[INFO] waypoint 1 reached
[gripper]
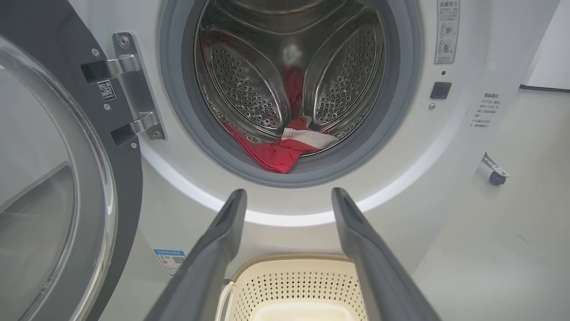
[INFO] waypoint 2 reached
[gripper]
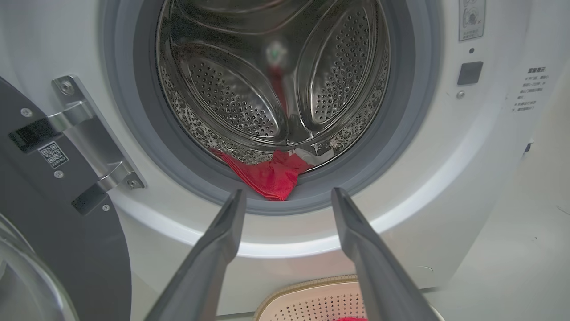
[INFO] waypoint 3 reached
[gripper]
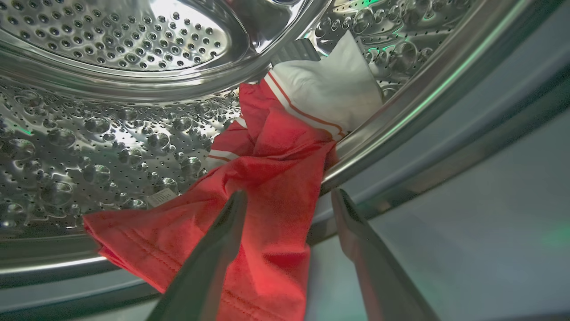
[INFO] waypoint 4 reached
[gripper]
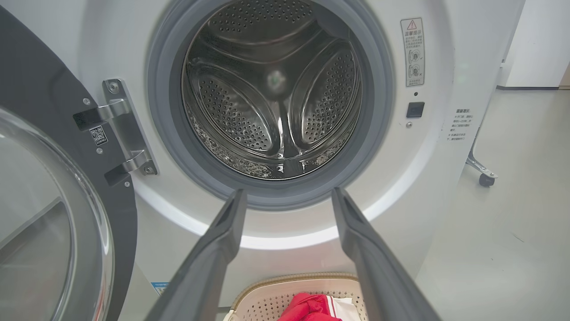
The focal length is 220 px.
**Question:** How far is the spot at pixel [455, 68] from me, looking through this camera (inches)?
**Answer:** 10.7 in

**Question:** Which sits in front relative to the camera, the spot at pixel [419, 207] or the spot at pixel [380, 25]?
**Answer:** the spot at pixel [380, 25]

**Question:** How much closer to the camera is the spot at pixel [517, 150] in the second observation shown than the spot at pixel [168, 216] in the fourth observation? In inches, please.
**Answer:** 5.3 in

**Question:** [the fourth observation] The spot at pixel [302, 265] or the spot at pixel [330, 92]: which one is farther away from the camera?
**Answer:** the spot at pixel [330, 92]

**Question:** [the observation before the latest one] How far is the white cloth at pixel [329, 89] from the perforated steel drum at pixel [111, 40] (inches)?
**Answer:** 11.6 in

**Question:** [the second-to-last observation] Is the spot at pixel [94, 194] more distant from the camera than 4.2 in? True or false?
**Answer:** true

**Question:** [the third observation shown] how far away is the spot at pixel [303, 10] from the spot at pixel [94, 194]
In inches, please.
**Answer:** 13.4 in

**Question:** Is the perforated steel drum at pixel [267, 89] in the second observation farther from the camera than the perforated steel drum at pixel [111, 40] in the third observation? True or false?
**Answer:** true

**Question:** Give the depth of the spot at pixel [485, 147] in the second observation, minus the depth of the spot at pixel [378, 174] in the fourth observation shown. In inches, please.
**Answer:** -4.0 in

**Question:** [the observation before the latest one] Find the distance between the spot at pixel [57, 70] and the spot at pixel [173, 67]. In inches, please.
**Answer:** 5.8 in

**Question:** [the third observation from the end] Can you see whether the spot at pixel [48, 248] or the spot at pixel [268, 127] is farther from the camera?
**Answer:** the spot at pixel [268, 127]

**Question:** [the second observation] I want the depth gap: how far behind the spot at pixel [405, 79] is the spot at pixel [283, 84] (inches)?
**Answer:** 12.6 in

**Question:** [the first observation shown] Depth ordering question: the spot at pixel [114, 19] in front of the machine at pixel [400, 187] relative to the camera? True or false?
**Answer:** true

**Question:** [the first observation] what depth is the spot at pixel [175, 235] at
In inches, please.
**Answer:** 17.8 in

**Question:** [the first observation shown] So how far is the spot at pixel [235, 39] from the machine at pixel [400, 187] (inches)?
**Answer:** 20.9 in

